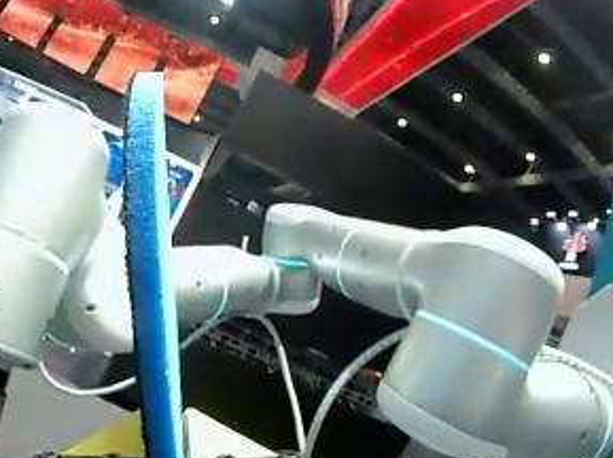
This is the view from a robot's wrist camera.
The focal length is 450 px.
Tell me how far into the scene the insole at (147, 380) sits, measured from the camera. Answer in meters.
0.08
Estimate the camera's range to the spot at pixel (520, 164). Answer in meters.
6.23
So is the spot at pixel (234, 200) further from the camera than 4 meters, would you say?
no
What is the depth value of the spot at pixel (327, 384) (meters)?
2.54
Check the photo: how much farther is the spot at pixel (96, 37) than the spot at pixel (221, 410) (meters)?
2.89
